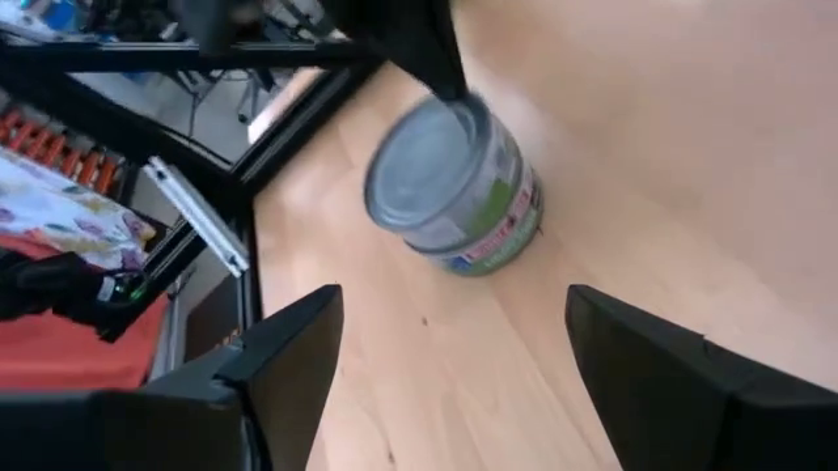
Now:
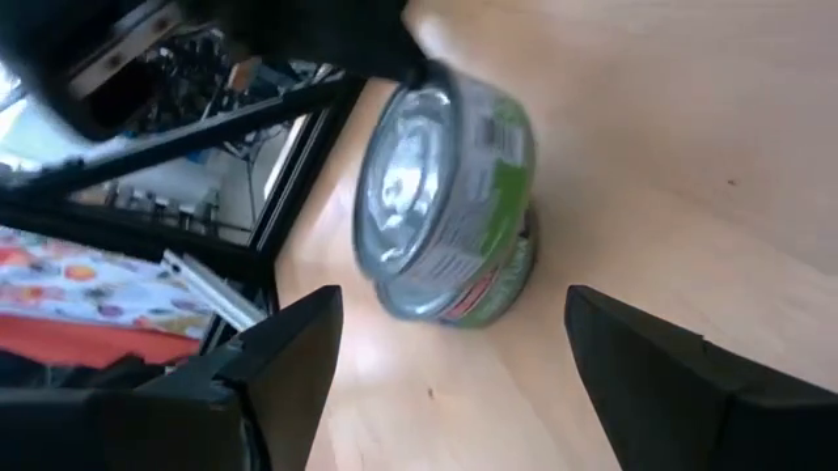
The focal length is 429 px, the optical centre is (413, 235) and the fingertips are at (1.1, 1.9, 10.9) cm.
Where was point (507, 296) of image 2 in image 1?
[515, 251]
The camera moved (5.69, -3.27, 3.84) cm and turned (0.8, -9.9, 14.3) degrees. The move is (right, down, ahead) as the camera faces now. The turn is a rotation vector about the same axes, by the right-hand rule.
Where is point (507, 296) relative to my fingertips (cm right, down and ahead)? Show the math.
In image 1: (515, 251)
Lens distortion: small
Corrected for the turn = (515, 251) rotated by (-0.8, 9.9, -14.3) degrees = (598, 221)
Disparity in x = 598 − 507 = 91 px
Pixels from centre = 598 − 413 = 185 px
Depth = (focal length × move right − pixels from centre × move ahead) / disparity = (429 × 5.69 − 185 × 3.84) / 91 = (2441.01 − 710.4) / 91 = 1730.61 / 91 = 19.0 cm
Right of the camera = (x − centre x) × depth / focal length = (507 − 413) × 19.0 / 429 = 4.2 cm
Down from the camera = (y − centre y) × depth / focal length = (296 − 235) × 19.0 / 429 = 2.7 cm
Offset = (right, down, depth) − fingertips = (4.2, 2.7, 19.0) − (1.1, 1.9, 10.9) = (3.1, 0.8, 8.1) cm
Is that point where the fingertips would close? no
